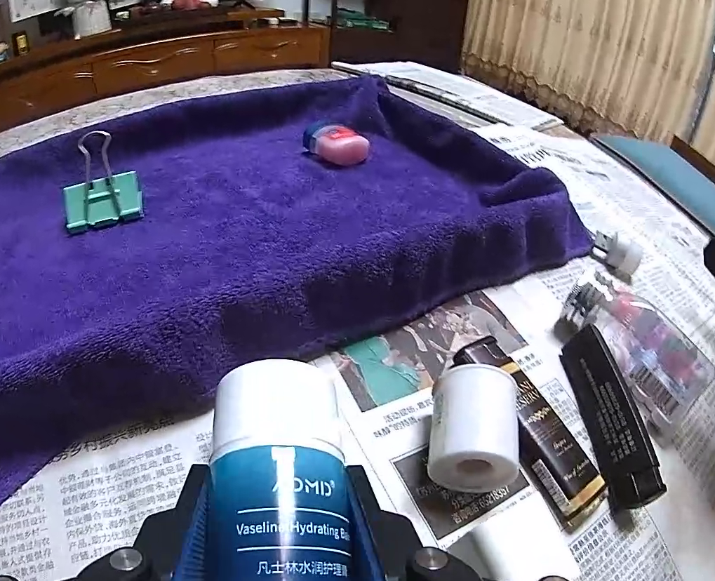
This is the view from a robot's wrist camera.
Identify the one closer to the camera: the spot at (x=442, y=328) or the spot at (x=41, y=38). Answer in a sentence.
That's the spot at (x=442, y=328).

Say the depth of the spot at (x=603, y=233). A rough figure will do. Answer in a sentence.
The depth is 11 inches.

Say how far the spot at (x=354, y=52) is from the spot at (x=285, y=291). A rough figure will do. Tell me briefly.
Estimated: 97 inches.

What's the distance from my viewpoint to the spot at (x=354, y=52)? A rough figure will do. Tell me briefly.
Roughly 86 inches.

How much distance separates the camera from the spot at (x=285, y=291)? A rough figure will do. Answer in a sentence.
The spot at (x=285, y=291) sits about 5 inches away.

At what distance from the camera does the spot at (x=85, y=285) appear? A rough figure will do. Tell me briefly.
Roughly 6 inches.

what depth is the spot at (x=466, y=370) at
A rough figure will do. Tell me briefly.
5 inches from the camera.

